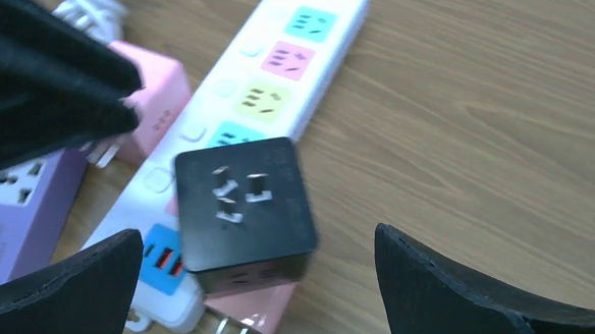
- Which is the farther of the pink adapter at pixel (274, 308) and the white power strip from the gripper's fingertips? Return JSON.
- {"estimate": "white power strip"}
- Based on the photo, which is closer to the gripper's fingertips: the purple adapter at pixel (14, 214) or the black cube at pixel (244, 214)? Return JSON.
- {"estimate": "black cube"}
